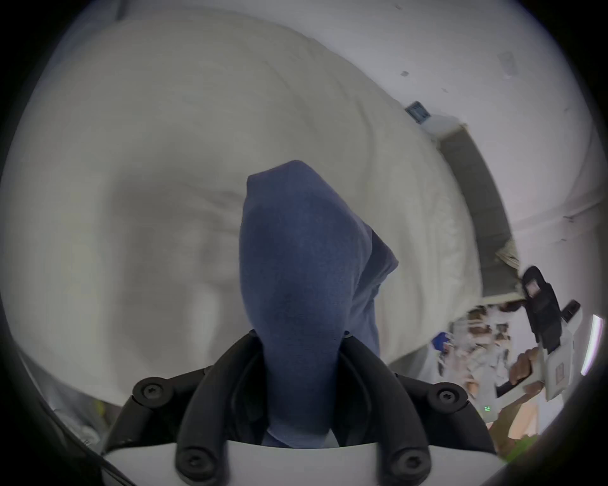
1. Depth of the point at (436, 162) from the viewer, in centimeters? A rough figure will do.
Looks like 72 cm.
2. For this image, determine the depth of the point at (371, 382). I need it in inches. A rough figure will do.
2 in from the camera.
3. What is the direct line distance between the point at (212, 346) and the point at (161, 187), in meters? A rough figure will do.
It comes to 0.15 m.
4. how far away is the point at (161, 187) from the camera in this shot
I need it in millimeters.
Close to 128 mm.
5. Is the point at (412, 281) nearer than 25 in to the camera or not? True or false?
true
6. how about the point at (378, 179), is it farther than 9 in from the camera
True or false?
true
